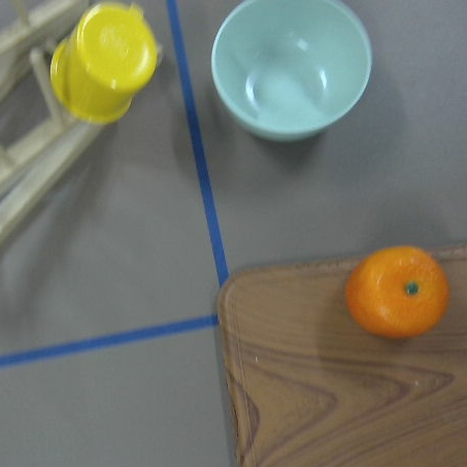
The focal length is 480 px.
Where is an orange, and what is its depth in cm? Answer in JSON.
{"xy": [397, 291], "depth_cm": 35.9}
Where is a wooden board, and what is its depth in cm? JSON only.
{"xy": [344, 409], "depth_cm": 39.3}
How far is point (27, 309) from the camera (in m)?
0.425
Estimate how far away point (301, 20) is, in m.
0.420
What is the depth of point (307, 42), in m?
0.428
